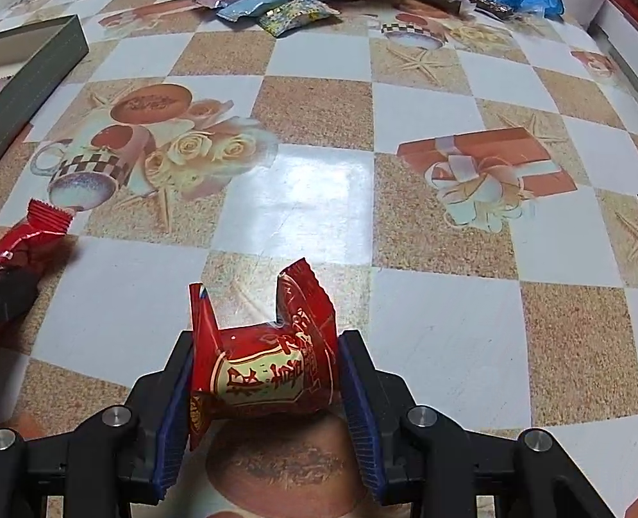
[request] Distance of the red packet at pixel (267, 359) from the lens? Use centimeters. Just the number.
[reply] 9.5
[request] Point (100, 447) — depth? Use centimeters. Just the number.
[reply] 6.0
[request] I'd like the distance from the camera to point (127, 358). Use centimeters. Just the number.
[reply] 13.0
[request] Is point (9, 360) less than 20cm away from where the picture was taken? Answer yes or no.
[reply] yes
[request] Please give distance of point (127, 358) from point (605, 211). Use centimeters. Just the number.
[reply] 24.1
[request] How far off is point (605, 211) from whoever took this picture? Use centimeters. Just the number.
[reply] 17.5
